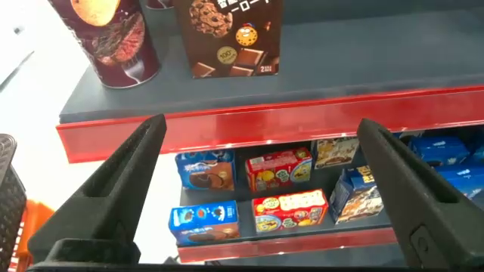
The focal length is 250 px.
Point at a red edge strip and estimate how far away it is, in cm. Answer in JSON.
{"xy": [380, 236], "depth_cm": 52.9}
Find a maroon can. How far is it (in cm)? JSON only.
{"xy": [104, 22], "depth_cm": 20.2}
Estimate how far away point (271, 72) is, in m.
0.242
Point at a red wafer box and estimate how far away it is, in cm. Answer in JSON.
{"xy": [284, 211], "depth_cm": 46.4}
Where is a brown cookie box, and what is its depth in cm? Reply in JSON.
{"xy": [231, 32], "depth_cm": 21.0}
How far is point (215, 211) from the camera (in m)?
0.472
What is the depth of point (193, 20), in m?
0.202
